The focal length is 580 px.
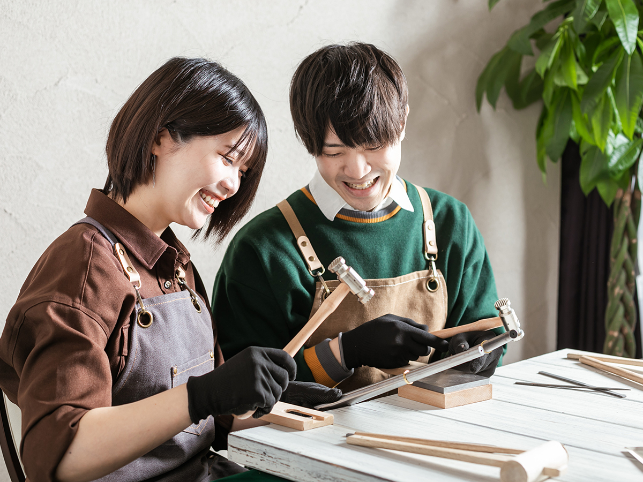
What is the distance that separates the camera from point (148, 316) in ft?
3.08

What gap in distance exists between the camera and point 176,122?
985 millimetres

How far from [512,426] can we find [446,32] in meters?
1.82

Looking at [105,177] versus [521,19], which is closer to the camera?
[105,177]

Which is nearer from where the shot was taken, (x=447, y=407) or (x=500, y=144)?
(x=447, y=407)

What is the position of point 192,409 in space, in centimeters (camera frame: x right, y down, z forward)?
(-18, 23, 80)

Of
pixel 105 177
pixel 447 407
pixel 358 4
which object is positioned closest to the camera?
pixel 447 407

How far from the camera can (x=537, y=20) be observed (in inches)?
84.0

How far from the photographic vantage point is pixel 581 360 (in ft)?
4.00

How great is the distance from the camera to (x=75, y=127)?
1.53m

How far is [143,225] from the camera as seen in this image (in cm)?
100

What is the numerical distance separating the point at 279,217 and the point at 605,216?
1718 mm

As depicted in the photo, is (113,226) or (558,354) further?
(558,354)

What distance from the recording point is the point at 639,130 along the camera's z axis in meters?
2.06

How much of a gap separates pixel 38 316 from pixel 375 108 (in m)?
0.75

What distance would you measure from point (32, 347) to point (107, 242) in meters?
0.20

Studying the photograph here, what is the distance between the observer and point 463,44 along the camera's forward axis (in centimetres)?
234

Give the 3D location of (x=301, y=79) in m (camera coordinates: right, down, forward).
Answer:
(-0.04, -0.36, 1.29)

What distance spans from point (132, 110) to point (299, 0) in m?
1.11

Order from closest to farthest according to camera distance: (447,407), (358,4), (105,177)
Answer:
(447,407)
(105,177)
(358,4)

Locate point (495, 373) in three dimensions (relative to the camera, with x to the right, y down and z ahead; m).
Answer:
(0.35, 0.26, 1.15)

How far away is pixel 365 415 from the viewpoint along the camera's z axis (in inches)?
35.7

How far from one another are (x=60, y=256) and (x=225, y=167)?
316 millimetres
